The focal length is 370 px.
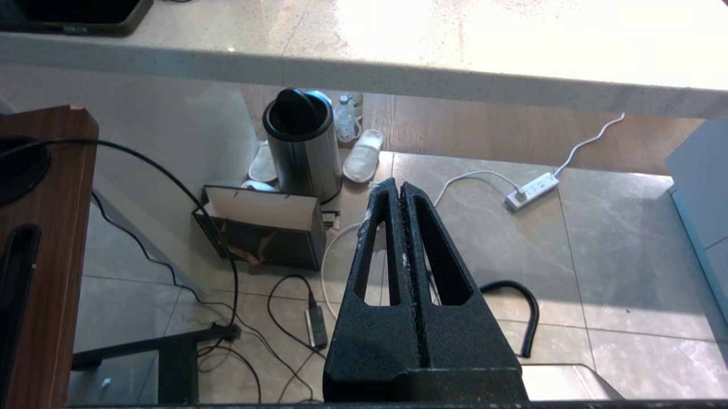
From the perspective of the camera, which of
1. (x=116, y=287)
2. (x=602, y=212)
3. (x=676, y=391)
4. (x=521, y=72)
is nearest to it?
(x=521, y=72)

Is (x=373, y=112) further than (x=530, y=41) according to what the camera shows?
Yes

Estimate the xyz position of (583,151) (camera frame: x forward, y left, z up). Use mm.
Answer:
(1457, -858, 227)

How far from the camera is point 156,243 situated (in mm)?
842

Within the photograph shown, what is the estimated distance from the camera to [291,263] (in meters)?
1.12

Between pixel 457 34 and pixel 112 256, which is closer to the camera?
pixel 457 34

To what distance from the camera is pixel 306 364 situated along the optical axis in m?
1.02

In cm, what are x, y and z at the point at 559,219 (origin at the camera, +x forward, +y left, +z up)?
(127.9, -67.1, -4.0)

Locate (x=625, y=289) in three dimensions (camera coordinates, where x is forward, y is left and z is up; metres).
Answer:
(1.141, -0.807, -0.256)

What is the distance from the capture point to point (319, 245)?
1.11 meters

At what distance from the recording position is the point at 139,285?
3.743 feet

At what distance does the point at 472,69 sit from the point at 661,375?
1.13m

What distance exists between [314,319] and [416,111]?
97.0 cm

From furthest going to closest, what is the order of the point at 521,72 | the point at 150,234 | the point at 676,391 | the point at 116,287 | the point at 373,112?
1. the point at 373,112
2. the point at 116,287
3. the point at 676,391
4. the point at 150,234
5. the point at 521,72

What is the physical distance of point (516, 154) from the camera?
144.5cm

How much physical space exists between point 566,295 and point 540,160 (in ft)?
1.81

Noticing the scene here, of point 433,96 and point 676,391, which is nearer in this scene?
point 433,96

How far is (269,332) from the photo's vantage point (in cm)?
106.5

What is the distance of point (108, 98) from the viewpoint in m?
0.67

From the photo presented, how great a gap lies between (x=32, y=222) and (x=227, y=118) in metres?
0.91

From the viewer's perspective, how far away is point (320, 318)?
1082mm

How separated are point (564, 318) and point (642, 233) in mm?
464

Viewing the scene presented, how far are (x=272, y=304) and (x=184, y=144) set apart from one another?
524mm
